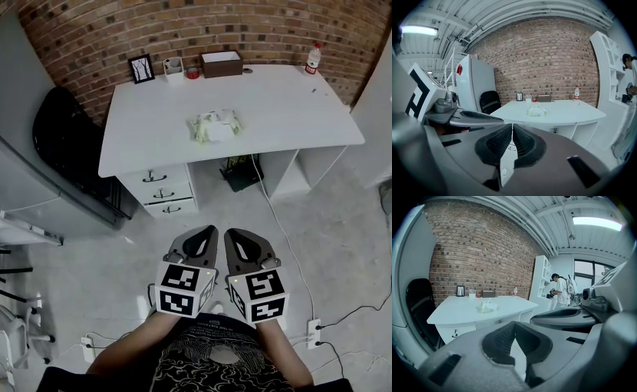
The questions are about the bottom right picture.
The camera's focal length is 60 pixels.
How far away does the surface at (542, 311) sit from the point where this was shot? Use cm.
Maybe 138.4 centimetres.
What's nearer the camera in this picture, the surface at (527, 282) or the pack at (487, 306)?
It's the pack at (487, 306).
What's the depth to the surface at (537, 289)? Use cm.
Maybe 145.1 centimetres.
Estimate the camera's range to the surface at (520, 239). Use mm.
I'd say 1048 millimetres.
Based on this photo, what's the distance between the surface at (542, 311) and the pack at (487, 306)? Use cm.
They're about 139.2 centimetres apart.
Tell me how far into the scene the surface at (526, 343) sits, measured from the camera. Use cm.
Maybe 7.0 centimetres.
